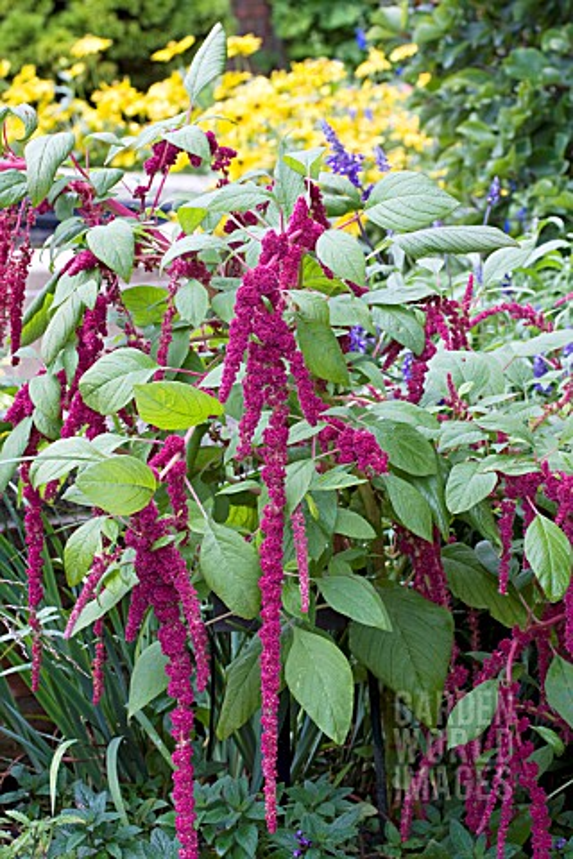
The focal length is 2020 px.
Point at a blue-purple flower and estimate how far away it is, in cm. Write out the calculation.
Position in the image: (342, 156)
Endpoints: (323, 120), (360, 187)
Size in pixels = √((360 − 323)² + (187 − 120)²) = 77 px
Actual size ≈ 10.5 cm
Distance = focal length × actual size / size in pixels = 2020 × 10.5 / 77 = 275.5 cm
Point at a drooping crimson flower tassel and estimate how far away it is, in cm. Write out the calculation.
Position in the image: (33, 564)
Endpoints: (34, 446), (36, 689)
Size in pixels = √((36 − 34)² + (689 − 446)²) = 243 px
Actual size ≈ 23.3 cm
Distance = focal length × actual size / size in pixels = 2020 × 23.3 / 243 = 193.7 cm
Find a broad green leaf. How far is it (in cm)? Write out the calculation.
Position in the image: (409, 650)
Endpoints: (391, 586), (430, 727)
Size in pixels = √((430 − 391)² + (727 − 586)²) = 146 px
Actual size ≈ 14.3 cm
Distance = focal length × actual size / size in pixels = 2020 × 14.3 / 146 = 197.8 cm
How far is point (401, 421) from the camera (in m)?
1.89
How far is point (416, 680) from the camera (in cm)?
194.8
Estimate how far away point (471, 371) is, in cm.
202.7
